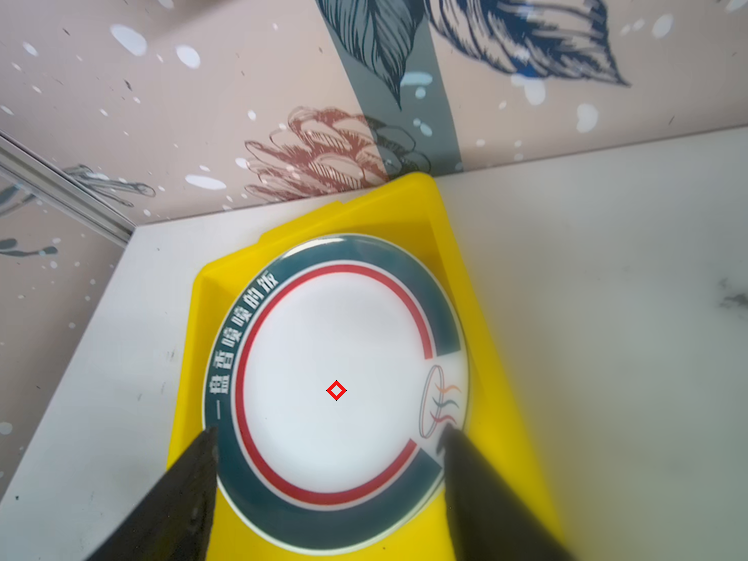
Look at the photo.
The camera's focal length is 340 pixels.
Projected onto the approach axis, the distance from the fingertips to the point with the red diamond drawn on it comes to 12.3 centimeters.
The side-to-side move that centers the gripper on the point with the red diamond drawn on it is 0.6 centimeters right.
